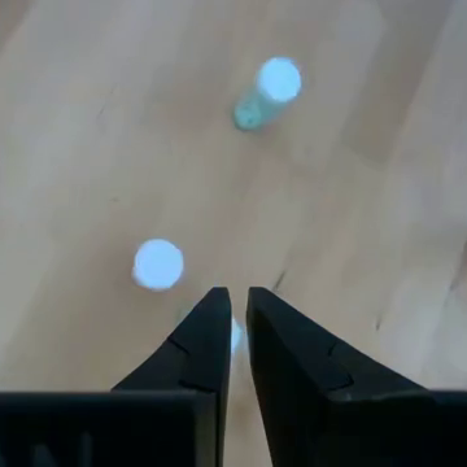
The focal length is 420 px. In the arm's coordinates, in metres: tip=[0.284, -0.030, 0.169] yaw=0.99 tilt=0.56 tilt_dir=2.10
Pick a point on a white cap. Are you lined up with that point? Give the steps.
White cap: at (160, 261)
Where the gripper would land: (142, 303)
Offset right in the picture ~ 0.000 m
Offset up in the picture ~ 0.023 m
Picture right, in the arm's axes = (cos(yaw), sin(yaw)) = (cos(0.99), sin(0.99)) = (0.549, 0.836)
Picture up, in the arm's axes = (-sin(yaw), cos(yaw)) = (-0.836, 0.549)
Move = offset right * picture right + offset up * picture up = 0.000 * (0.549, 0.836) + 0.023 * (-0.836, 0.549) = (-0.019, 0.013) m
Target = tip + move = (0.284, -0.030) + (-0.019, 0.013) = (0.265, -0.017) m
Length of the move = sqrt((-0.019)**2 + 0.013**2) = 0.023 m
Lined up (within 0.02 m)? 0.023 >= 0.02, so no
